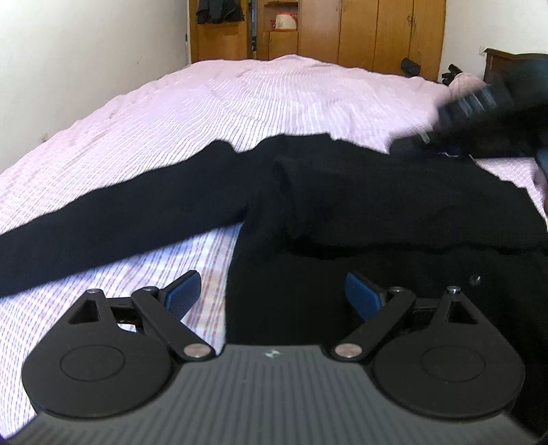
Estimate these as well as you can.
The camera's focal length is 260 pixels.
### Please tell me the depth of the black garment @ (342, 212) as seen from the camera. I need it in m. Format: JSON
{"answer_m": 0.24}

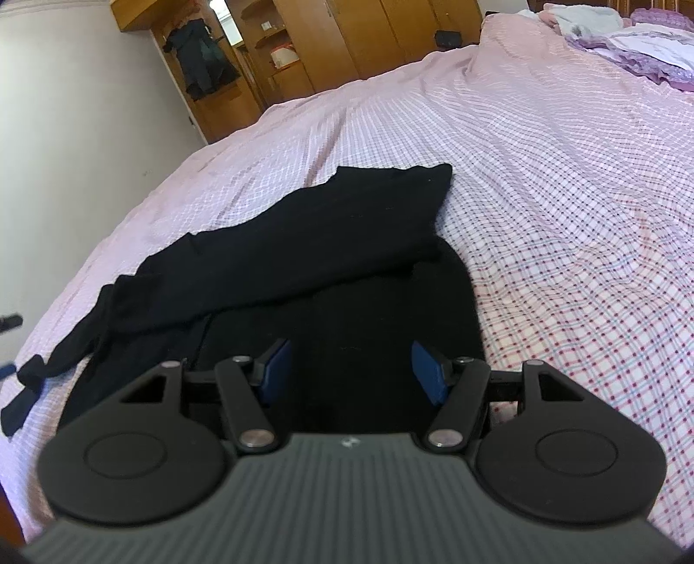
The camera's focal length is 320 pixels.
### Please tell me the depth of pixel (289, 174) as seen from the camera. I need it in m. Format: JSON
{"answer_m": 0.51}

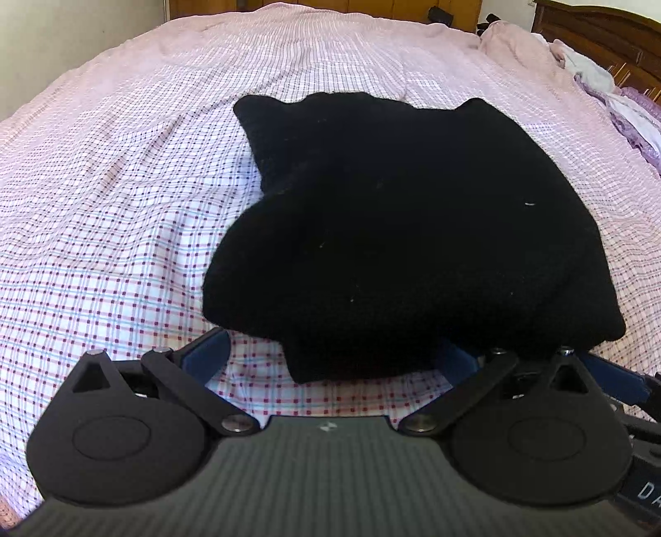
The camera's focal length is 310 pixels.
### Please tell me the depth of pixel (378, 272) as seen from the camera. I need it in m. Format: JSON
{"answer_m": 0.11}

